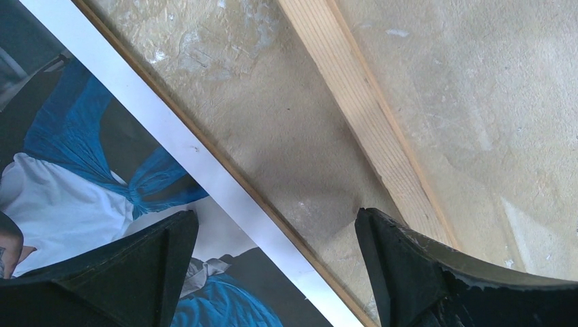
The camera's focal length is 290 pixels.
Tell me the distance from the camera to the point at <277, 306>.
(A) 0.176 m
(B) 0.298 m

A

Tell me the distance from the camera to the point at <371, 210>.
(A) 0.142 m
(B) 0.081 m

A

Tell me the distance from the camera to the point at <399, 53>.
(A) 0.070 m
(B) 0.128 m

B

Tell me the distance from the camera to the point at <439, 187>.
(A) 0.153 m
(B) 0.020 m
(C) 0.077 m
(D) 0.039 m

A

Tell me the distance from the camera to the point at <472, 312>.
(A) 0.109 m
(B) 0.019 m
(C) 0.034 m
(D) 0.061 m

D

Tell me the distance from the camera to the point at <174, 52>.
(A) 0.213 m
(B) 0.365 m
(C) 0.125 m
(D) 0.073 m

C

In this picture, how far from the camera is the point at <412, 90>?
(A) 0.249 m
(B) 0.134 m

B

